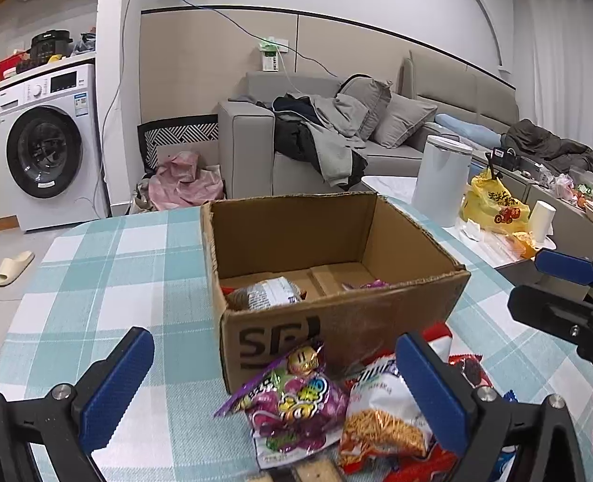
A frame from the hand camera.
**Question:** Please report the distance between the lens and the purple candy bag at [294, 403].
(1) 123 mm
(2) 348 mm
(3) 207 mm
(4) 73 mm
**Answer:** 3

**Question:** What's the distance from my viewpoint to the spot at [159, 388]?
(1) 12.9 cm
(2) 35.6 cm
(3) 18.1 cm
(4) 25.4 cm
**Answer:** 4

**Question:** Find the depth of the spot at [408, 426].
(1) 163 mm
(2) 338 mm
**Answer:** 1

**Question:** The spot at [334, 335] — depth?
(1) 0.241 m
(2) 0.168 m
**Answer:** 1

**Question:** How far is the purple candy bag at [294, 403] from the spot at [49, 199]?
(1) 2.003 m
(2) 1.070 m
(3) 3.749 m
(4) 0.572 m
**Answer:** 1

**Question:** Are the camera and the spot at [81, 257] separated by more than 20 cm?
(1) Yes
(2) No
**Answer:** 1

